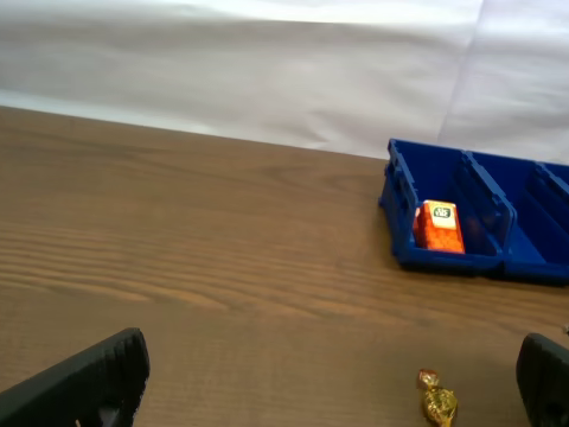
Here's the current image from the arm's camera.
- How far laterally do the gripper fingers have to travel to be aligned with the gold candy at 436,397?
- 7.0 centimetres to the right
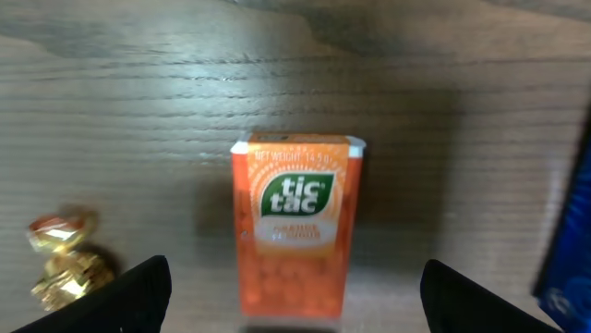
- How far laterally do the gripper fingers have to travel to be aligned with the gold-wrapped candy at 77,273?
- 7.5 centimetres to the left
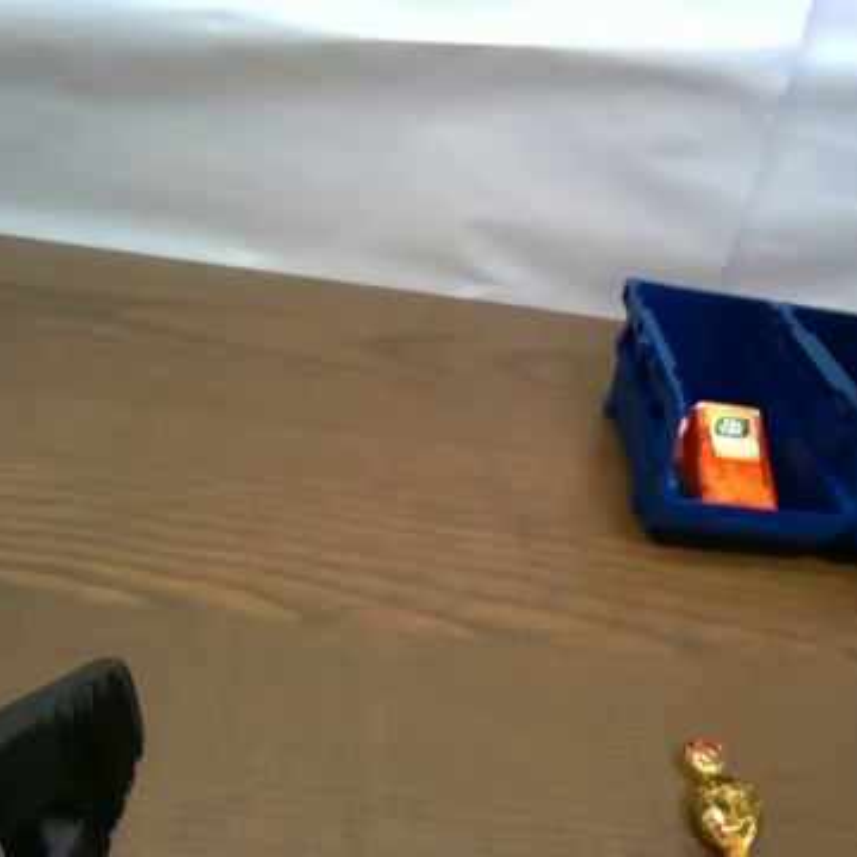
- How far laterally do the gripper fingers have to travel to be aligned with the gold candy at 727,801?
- 7.2 centimetres to the right
